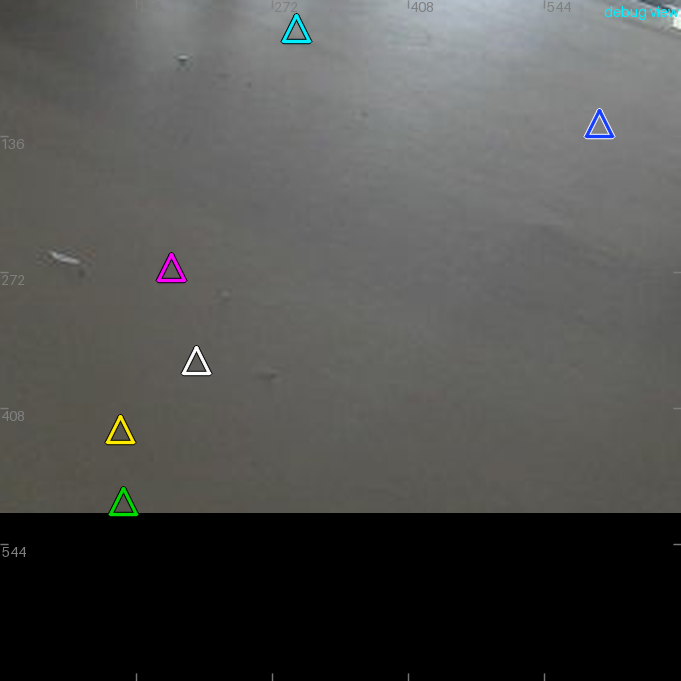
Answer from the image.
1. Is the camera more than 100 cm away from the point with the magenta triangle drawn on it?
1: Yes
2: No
2
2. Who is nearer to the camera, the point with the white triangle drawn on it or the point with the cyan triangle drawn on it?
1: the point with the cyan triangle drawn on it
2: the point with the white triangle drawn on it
2
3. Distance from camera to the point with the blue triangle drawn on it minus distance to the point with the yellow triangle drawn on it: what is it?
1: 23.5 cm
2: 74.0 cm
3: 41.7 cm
3
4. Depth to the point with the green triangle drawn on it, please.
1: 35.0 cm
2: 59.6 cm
1
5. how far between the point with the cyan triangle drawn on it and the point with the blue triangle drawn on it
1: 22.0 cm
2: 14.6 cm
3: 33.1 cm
1
